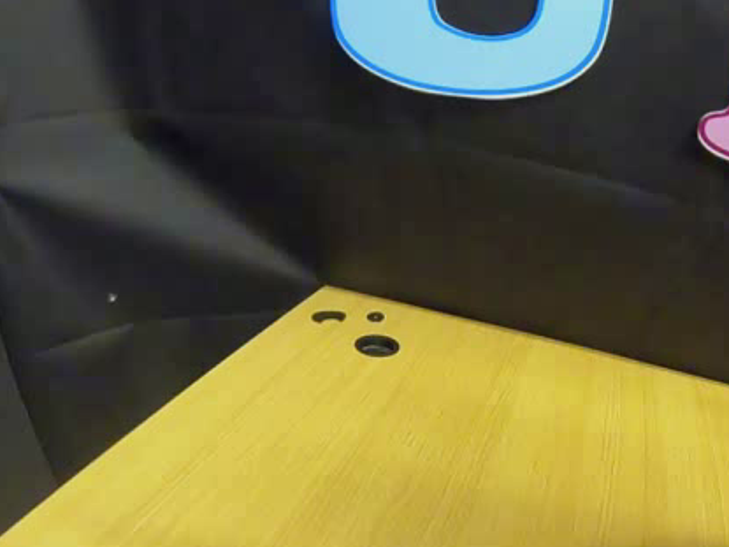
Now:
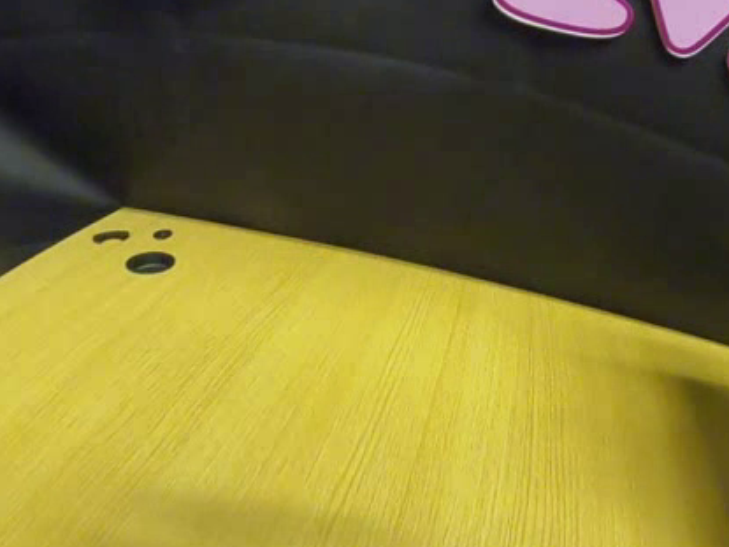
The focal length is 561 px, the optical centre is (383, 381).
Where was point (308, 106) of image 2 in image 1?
[532, 214]
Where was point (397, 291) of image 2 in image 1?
[595, 376]
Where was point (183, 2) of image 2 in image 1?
[427, 109]
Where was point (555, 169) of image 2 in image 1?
out of view
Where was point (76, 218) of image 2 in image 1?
[285, 295]
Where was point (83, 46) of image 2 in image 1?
[311, 135]
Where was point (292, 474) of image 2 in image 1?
[563, 536]
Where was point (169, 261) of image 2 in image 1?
[392, 344]
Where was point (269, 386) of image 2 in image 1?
[523, 463]
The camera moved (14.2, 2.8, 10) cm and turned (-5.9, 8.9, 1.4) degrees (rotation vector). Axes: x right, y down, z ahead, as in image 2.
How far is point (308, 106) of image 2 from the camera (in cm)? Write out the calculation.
Match in image 1: (532, 214)
Lens distortion: too large to triangulate
Estimated depth ~ 48.2 cm
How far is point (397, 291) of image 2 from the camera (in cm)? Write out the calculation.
Match in image 1: (595, 376)
Lens distortion: too large to triangulate
Estimated depth ~ 59.3 cm
